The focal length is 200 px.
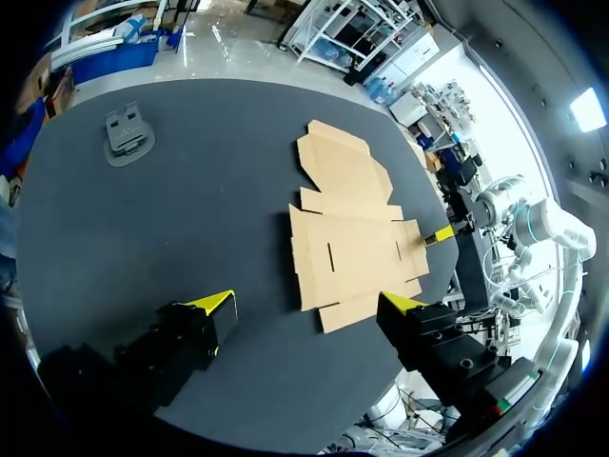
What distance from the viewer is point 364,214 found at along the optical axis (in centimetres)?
37.3

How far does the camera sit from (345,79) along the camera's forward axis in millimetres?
2681

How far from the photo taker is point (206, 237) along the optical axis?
0.695 ft

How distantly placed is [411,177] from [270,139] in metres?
0.49

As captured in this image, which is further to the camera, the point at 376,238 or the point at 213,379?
the point at 376,238

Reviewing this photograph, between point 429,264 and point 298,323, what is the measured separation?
416mm

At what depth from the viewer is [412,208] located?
0.50m

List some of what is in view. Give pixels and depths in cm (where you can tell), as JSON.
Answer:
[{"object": "flat box", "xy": [352, 238], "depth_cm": 33.3}, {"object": "metal phone stand", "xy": [127, 137]}]

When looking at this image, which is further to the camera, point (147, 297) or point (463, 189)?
point (463, 189)

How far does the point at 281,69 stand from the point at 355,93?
137.7 centimetres

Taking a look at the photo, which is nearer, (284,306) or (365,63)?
(284,306)

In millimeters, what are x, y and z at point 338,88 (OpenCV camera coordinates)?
(468, -1983, 2436)

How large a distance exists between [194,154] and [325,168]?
0.749ft

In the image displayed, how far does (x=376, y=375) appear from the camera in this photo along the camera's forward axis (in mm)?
257

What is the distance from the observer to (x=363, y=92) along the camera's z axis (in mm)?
2908

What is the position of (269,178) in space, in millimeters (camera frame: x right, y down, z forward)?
(-54, -67, 290)

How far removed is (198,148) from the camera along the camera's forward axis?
0.24 meters

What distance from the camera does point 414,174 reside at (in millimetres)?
617
